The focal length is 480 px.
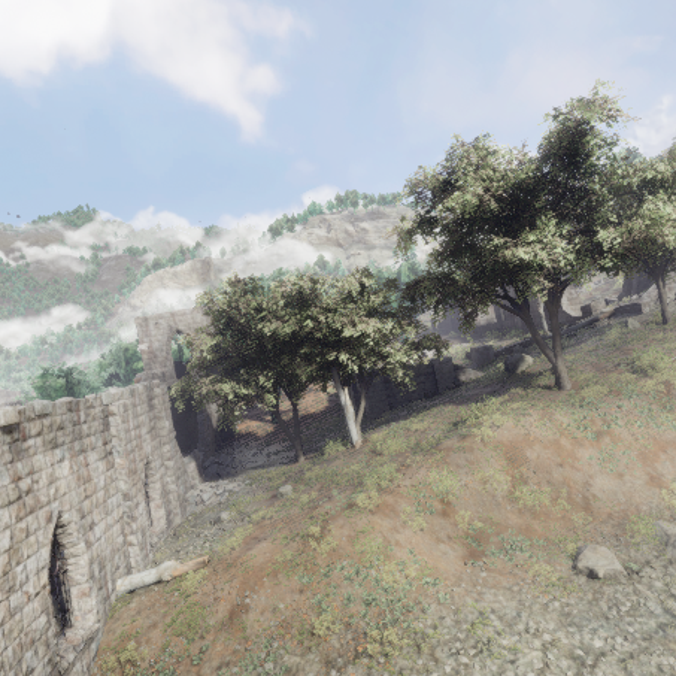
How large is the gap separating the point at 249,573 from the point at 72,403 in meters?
6.97

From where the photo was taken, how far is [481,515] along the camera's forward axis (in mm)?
15955

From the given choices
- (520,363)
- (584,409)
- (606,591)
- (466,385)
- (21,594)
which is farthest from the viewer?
(466,385)

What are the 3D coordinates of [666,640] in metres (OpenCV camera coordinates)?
(7.51, 6.98, 11.38)

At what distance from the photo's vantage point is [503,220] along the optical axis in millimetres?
19993

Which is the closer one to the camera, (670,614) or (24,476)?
(24,476)

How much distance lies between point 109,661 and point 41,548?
378 cm

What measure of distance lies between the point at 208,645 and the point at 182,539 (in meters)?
6.61

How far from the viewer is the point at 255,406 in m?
44.3

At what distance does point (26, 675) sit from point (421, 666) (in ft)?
27.2

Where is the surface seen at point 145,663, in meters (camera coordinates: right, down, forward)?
(-4.79, 8.07, 11.59)

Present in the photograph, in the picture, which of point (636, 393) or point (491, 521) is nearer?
point (491, 521)

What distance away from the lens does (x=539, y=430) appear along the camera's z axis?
1835 cm

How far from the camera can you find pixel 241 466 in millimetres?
28705

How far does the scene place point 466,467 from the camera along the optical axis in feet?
57.1

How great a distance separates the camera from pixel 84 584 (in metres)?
12.1

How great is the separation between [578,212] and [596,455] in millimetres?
10772

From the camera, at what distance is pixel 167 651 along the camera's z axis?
11776mm

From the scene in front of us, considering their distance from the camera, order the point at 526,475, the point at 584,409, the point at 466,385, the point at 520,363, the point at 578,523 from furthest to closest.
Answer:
1. the point at 466,385
2. the point at 520,363
3. the point at 584,409
4. the point at 526,475
5. the point at 578,523

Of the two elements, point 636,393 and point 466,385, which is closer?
point 636,393

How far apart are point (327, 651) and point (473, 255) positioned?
1720cm

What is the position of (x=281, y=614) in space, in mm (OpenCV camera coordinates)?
(-1499, 7169, 12317)

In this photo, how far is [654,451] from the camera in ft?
58.0
